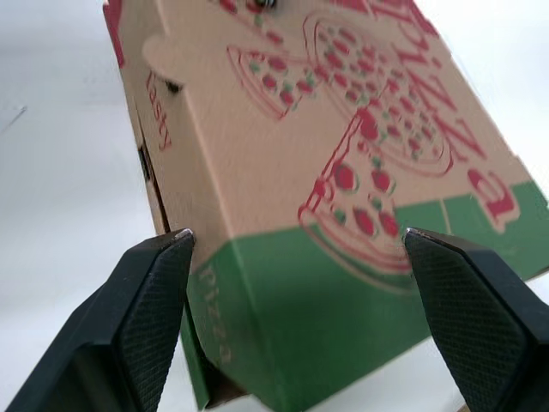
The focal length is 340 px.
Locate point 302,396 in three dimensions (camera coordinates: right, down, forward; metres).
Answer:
(0.007, 0.046, 0.081)

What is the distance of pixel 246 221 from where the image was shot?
9.5cm

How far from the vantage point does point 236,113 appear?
11.1cm

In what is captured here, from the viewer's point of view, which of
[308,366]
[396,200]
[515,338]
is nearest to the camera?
[515,338]

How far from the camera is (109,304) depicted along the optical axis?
6.2 centimetres

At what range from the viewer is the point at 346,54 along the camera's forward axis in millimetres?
164

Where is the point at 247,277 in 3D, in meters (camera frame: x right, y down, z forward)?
(-0.007, 0.018, 0.088)

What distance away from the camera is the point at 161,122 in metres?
0.123

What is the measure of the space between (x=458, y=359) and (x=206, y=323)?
71mm

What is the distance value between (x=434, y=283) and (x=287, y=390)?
0.046m

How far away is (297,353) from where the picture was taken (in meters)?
0.084

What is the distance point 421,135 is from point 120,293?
0.150 m

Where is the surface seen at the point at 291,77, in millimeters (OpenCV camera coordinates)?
(6, -51, 133)

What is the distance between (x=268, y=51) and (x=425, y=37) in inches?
6.12

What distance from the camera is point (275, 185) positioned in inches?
4.10

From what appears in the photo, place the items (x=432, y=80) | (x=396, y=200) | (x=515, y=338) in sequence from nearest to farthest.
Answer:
(x=515, y=338) → (x=396, y=200) → (x=432, y=80)

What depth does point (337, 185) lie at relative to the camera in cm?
11.5

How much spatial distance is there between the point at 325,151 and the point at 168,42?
0.065 meters

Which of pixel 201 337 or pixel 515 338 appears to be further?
pixel 201 337

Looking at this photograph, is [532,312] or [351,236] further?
[351,236]

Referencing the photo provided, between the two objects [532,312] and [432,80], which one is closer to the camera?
[532,312]

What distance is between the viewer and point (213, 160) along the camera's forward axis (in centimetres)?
9.9

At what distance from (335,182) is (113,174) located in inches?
5.83
